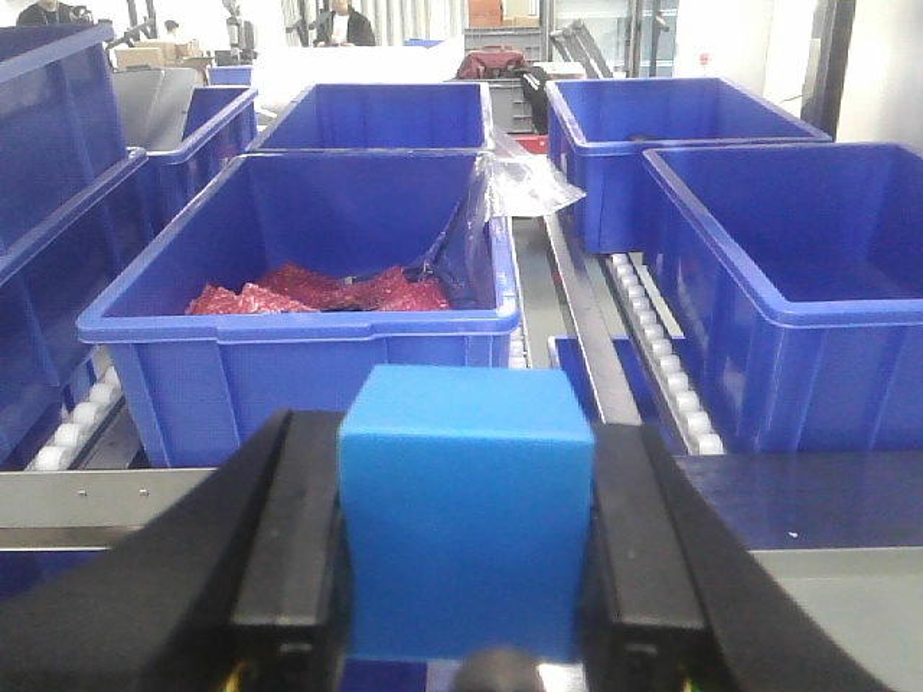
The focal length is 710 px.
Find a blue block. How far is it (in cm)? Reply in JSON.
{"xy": [466, 462], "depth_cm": 9.1}
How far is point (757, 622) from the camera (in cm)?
7.4
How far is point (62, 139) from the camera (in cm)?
77.3
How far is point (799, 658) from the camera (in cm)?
6.9
